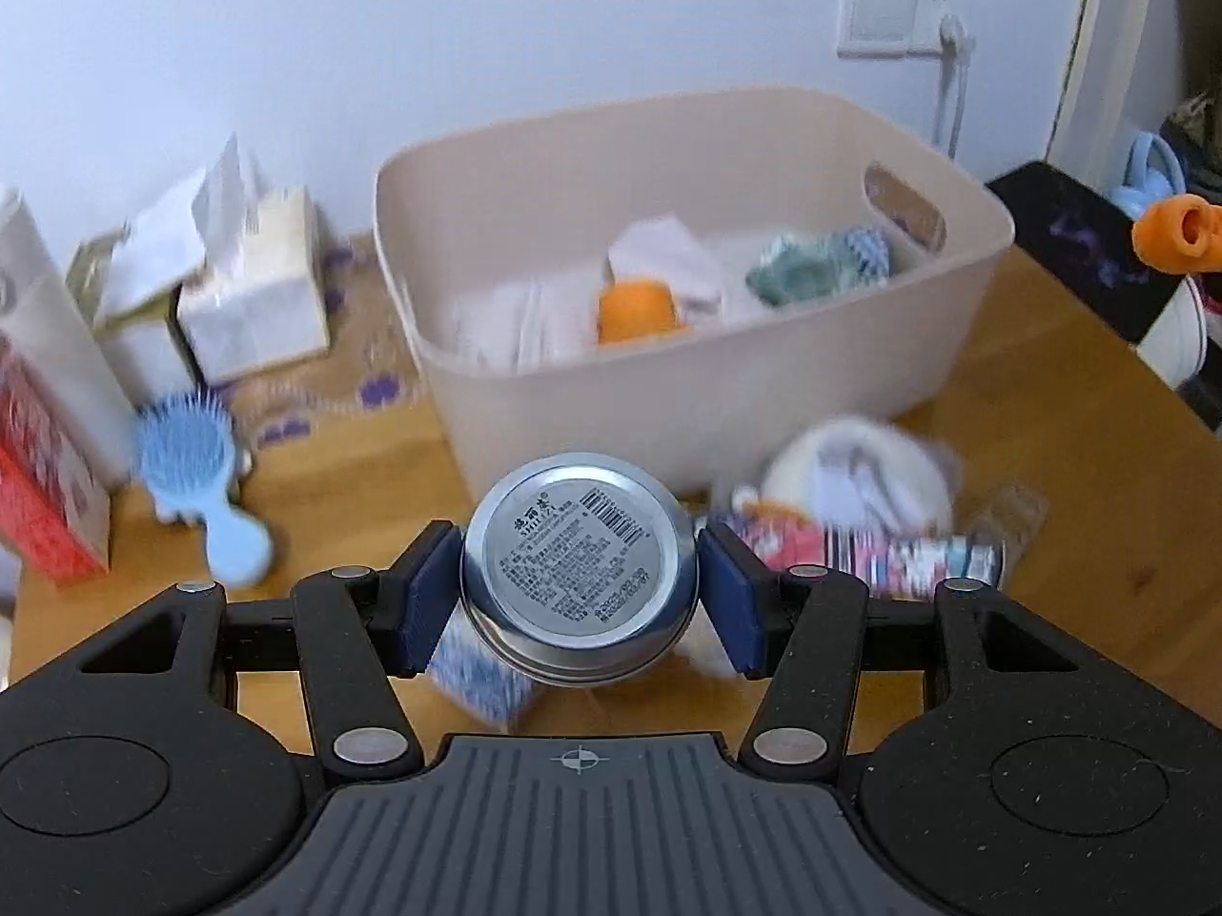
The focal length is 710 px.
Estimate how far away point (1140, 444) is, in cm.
33.9
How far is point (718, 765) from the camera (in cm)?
5.7
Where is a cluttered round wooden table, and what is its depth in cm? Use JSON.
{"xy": [1089, 470], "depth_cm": 32.9}
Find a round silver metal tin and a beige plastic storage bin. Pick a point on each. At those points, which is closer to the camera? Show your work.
Round silver metal tin: at (580, 565), depth ≈ 12.5 cm
Beige plastic storage bin: at (680, 392), depth ≈ 26.1 cm
Compare the depths: 12.5 < 26.1
Answer: round silver metal tin
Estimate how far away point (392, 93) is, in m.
0.452
